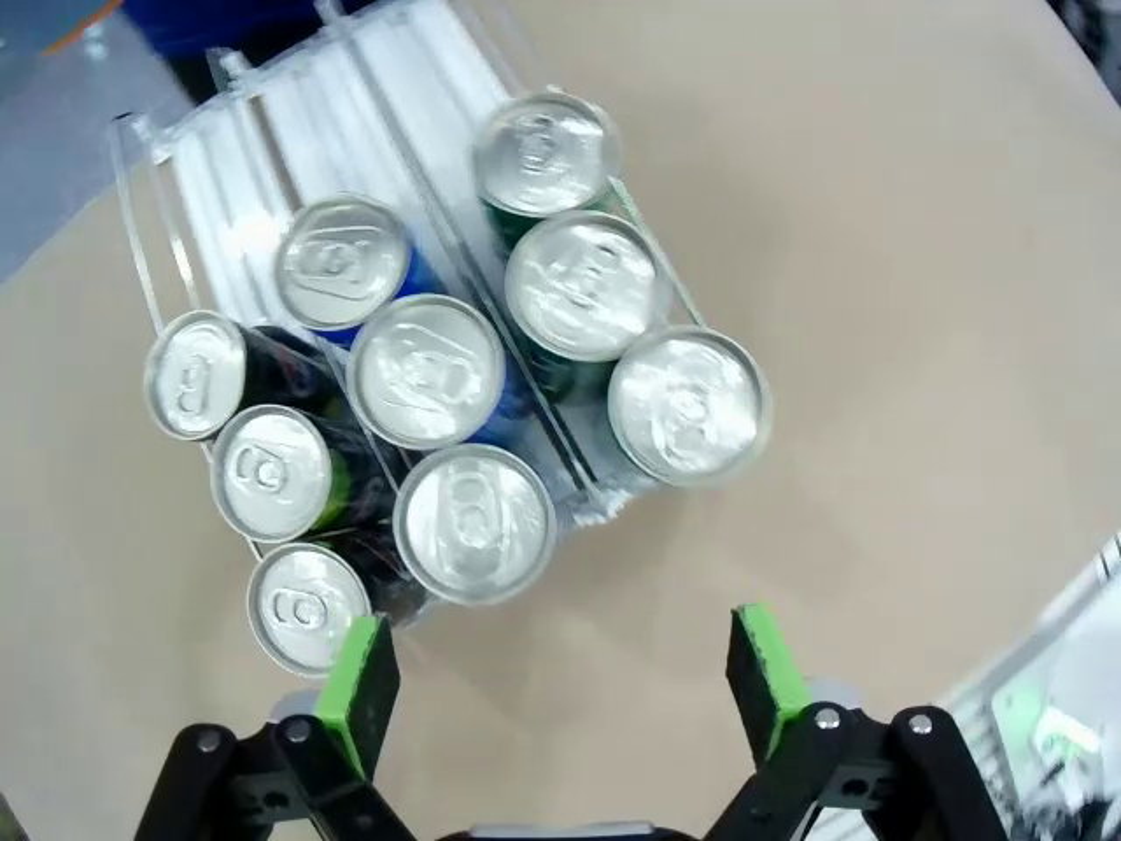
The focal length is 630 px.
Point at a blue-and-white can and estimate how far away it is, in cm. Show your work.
Position in the image: (433, 381)
Edge pixels: (438, 295), (438, 447)
Span in the image = 447 - 295 = 152 px
Actual span ~ 5.1 cm
Depth = focal length * actual span / span in the image = 630 * 5.1 / 152 = 21.1 cm
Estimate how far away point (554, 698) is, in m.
0.334
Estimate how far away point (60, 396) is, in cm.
35.0
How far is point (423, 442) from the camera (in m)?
0.201
